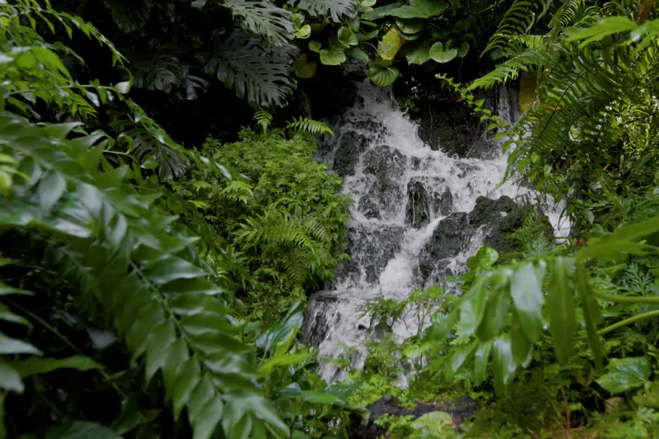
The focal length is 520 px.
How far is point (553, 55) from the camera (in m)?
1.62
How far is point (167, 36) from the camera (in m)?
3.22
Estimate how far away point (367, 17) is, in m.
4.21
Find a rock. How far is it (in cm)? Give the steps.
Location: (501, 221)
Opposite edges: (469, 214), (552, 232)
Apparent size = √((552 − 469)² + (232 − 214)²) = 85 px
Physical size ≈ 49.7 cm
Distance from the camera = focal length × physical size ÷ apparent size = 520 × 49.7 ÷ 85 = 304.0 cm
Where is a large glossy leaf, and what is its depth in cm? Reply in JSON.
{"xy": [626, 238], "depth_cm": 89.1}
